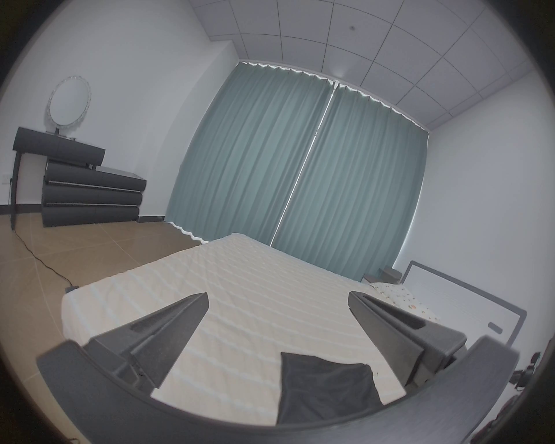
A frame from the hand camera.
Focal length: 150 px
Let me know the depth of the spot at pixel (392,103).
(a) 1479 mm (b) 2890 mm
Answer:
a
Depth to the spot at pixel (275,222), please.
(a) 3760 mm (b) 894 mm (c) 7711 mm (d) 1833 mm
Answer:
d
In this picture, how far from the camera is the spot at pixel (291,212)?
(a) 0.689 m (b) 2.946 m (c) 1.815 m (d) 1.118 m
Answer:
c
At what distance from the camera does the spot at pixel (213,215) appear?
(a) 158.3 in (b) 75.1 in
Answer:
b
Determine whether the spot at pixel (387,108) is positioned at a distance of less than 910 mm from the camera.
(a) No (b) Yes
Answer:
a
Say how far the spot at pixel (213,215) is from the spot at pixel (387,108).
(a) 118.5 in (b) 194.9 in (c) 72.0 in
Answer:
a
